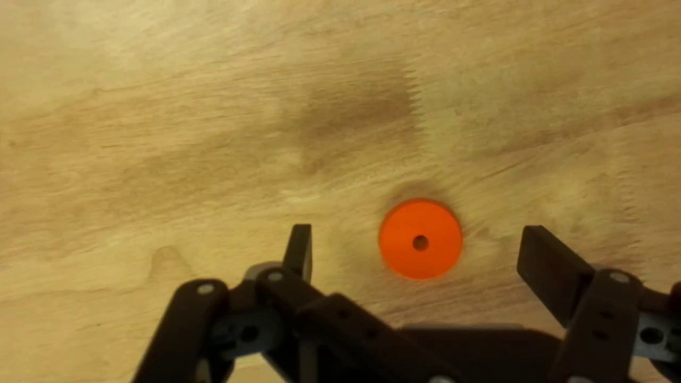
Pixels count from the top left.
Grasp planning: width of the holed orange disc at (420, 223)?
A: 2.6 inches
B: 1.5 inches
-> B
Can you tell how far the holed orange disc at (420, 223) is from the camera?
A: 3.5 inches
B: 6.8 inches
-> B
